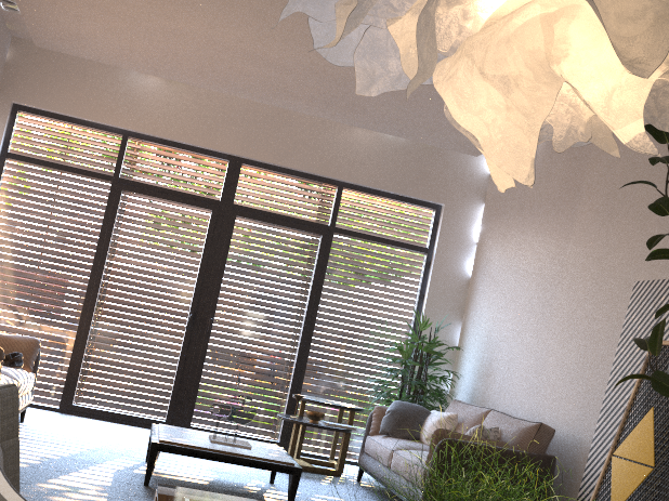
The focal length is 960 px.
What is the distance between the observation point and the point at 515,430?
710 cm

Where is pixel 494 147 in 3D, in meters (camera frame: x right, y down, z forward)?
(0.27, -0.17, 1.59)

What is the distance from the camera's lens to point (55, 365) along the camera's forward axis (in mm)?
9660

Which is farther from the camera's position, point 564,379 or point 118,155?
point 118,155

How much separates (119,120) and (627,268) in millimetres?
5383

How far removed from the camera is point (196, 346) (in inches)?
388

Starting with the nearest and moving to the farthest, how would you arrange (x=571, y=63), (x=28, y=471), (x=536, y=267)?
(x=571, y=63)
(x=28, y=471)
(x=536, y=267)

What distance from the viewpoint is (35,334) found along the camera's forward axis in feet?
31.6

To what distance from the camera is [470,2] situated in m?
1.70

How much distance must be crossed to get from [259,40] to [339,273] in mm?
3276

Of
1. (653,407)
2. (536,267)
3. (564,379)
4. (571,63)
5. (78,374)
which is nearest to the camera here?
(571,63)

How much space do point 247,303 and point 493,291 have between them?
8.37 ft

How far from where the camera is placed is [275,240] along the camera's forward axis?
399 inches

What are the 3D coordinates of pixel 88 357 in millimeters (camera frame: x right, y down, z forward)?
(-2473, 1078, 9719)

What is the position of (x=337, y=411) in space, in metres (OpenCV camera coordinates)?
(0.03, 1.71, 10.14)

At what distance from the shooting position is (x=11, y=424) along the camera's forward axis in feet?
6.59

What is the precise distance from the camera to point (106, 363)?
9747 millimetres

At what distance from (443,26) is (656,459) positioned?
4.56m

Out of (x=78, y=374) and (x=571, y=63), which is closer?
(x=571, y=63)

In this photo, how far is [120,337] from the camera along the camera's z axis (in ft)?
32.1

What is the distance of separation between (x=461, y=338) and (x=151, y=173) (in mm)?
3684

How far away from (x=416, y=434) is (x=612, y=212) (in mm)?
2617
